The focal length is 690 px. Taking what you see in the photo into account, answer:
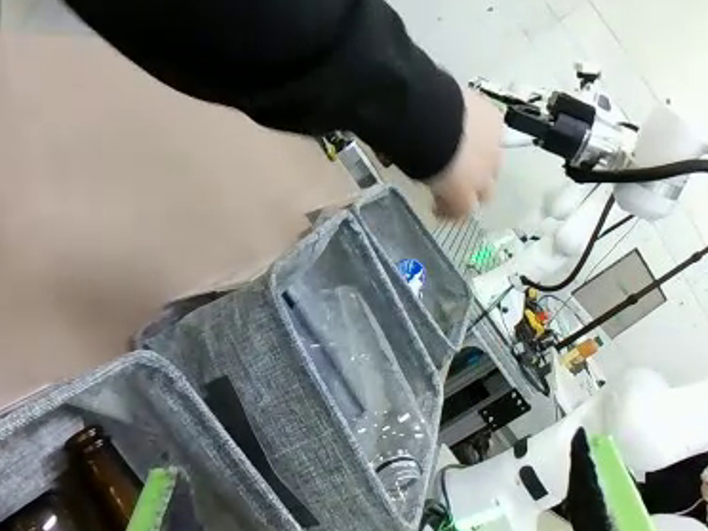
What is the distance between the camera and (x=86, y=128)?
58.5cm

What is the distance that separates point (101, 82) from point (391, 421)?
455 millimetres

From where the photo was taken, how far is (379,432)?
2.249 ft

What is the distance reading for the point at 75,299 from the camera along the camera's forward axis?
456 millimetres

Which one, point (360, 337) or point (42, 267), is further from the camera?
point (360, 337)

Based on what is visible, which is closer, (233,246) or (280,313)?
(280,313)

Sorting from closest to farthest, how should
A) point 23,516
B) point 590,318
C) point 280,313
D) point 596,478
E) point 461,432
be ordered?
1. point 596,478
2. point 23,516
3. point 280,313
4. point 461,432
5. point 590,318

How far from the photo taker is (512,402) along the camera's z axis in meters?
2.090

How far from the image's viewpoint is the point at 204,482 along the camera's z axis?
395 mm

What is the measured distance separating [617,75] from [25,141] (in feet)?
9.967

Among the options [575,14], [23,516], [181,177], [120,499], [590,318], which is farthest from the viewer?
[575,14]

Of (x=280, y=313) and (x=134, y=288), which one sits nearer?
(x=280, y=313)

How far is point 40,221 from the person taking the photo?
468 mm

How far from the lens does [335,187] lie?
42.70 inches

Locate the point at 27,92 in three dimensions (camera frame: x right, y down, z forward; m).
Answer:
(-0.279, -0.150, 0.536)

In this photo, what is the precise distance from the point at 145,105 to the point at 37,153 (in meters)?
0.215

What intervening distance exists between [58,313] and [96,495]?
5.44 inches

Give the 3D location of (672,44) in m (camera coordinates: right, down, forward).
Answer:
(1.493, -1.042, 2.899)

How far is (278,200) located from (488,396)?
1.464 metres

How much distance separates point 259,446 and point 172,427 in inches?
3.16

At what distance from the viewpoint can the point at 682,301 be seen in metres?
3.028

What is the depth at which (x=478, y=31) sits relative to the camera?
3.142m

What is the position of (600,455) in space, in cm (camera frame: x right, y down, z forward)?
(4.9, 3.7, 12.8)
